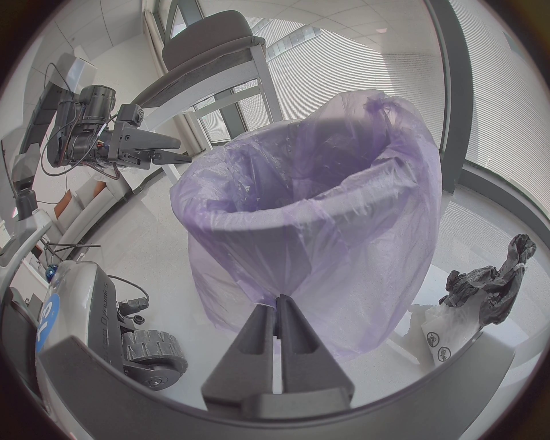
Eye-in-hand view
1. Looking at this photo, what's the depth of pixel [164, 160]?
Approximately 0.215 meters.
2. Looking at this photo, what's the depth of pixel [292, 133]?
Approximately 0.202 meters.
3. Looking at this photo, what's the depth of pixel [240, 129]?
Approximately 1.211 meters.
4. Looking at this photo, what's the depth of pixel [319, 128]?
Approximately 0.162 meters.
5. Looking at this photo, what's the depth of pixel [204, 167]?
Approximately 0.143 meters.
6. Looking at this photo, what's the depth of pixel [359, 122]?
Approximately 0.118 meters.
